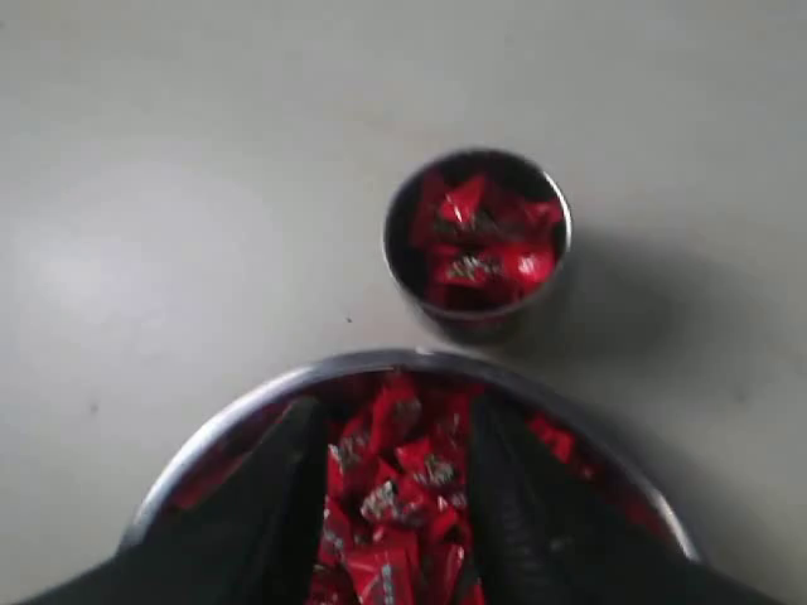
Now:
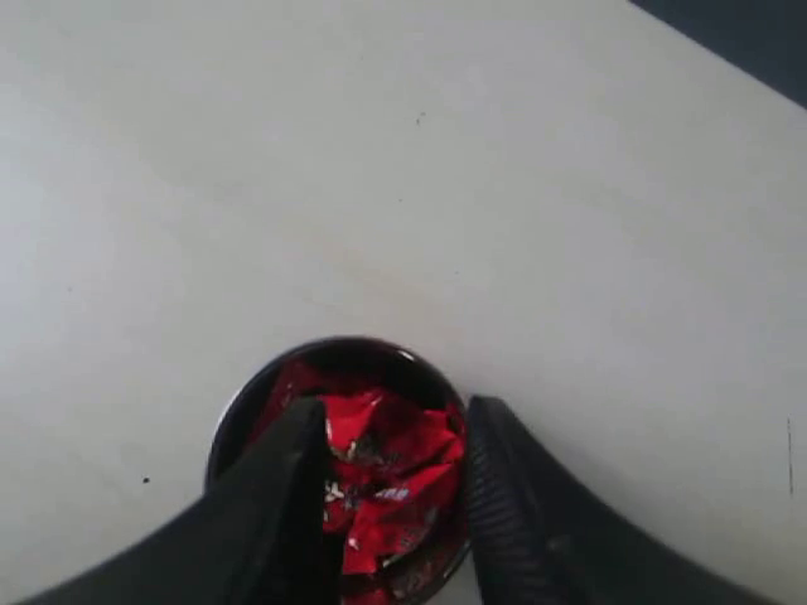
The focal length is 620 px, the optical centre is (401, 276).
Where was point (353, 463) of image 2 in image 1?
[476, 232]
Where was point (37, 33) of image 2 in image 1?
[233, 49]
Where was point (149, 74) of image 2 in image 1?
[308, 56]
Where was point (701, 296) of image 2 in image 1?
[776, 112]
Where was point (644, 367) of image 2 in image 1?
[731, 178]
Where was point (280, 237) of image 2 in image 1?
[414, 143]
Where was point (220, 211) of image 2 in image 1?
[369, 134]
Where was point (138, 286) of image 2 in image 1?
[323, 196]
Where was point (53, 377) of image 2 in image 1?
[279, 264]
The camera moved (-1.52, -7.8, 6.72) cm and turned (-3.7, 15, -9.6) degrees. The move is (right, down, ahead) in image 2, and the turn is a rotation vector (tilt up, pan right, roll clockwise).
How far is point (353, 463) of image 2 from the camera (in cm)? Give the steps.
In image 1: (476, 232)
Lens distortion: small
With the camera's turn undone = (476, 232) rotated by (3.7, -15, 9.6) degrees = (323, 191)
Parallax in y = 191 − 463 = -272 px
Pixels from centre = 191 − 276 = -85 px
Depth = (focal length × move down − pixels from centre × move ahead) ÷ parallax = (620 × (-7.8) − (-85) × 6.72) ÷ (-272) = (-4836 − (-571.2)) ÷ (-272) = -4264.8 ÷ (-272) = 15.7 cm
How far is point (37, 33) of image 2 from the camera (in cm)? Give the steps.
In image 1: (233, 49)
Lens distortion: small
With the camera's turn undone = (233, 49) rotated by (3.7, -15, 9.6) degrees = (85, -69)
Parallax in y = -69 − 33 = -102 px
Pixels from centre = -69 − 276 = -345 px
Depth = (focal length × move down − pixels from centre × move ahead) ÷ parallax = (620 × (-7.8) − (-345) × 6.72) ÷ (-102) = (-4836 − (-2318.4)) ÷ (-102) = -2517.6 ÷ (-102) = 24.7 cm
